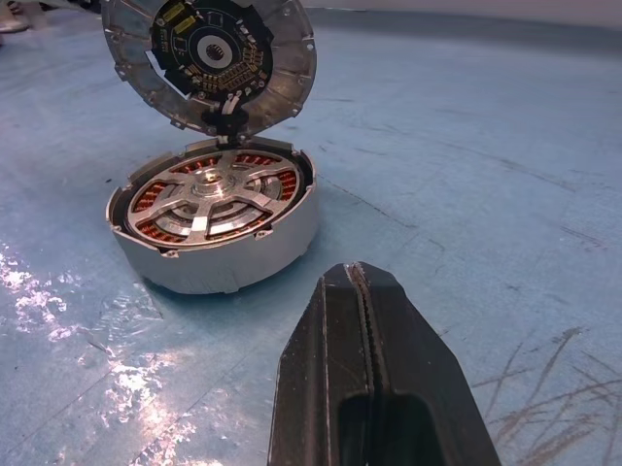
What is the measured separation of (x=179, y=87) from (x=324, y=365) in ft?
0.576

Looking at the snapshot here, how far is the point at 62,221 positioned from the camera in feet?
0.742

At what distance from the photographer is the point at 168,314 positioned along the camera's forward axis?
0.165m

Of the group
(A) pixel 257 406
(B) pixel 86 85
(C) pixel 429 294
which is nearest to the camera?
(A) pixel 257 406

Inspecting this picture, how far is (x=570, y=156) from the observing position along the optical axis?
23.9cm

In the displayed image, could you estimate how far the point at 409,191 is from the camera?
0.738 ft

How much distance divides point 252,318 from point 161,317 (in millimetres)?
40

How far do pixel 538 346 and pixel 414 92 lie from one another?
26.9 cm

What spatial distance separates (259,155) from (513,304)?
13.9 cm

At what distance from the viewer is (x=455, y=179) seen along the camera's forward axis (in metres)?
0.233

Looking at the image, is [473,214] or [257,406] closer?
[257,406]

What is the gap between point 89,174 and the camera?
0.272 meters

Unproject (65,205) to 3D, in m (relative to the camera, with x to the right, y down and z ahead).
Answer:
(-0.152, -0.019, 0.241)

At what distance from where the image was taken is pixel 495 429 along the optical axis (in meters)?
0.117

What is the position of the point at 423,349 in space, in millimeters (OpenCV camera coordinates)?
(21, 20, 68)

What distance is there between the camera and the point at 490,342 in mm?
144

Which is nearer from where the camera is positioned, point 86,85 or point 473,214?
point 473,214

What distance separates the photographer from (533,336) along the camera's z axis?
0.144 m

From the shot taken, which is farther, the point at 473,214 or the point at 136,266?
the point at 473,214

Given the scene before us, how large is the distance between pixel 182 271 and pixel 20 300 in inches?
3.49

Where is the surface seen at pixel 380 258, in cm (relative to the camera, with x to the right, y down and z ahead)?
(3.5, 1.1, 18.3)

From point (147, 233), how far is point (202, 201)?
28 mm

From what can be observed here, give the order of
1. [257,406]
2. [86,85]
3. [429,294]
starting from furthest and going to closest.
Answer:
[86,85] → [429,294] → [257,406]
